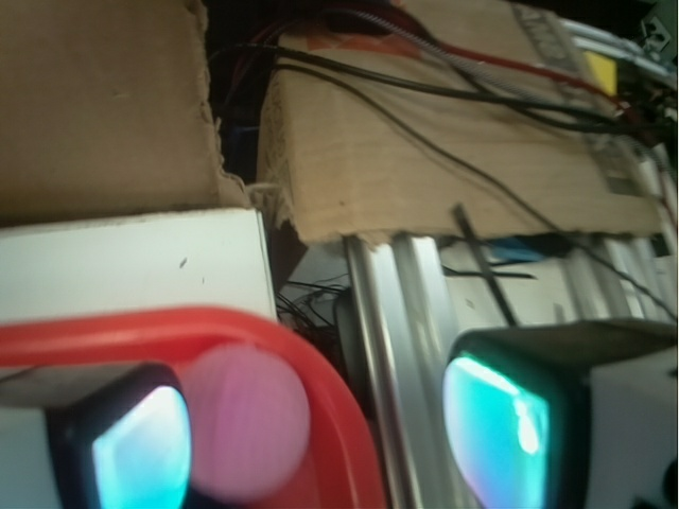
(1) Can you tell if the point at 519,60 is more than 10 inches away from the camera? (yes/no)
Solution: no
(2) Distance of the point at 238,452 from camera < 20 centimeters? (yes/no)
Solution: yes
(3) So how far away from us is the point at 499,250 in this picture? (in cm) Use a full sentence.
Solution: Along the camera's viewing axis, the point at 499,250 is 16.9 centimeters out.
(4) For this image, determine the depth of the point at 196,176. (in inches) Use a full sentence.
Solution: From the lens, the point at 196,176 is about 5.5 inches away.
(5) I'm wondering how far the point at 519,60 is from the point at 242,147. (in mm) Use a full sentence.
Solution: The distance from the point at 242,147 to the point at 519,60 is 156 millimeters.
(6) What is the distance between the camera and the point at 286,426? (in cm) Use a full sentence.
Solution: The depth of the point at 286,426 is 9.3 centimeters.
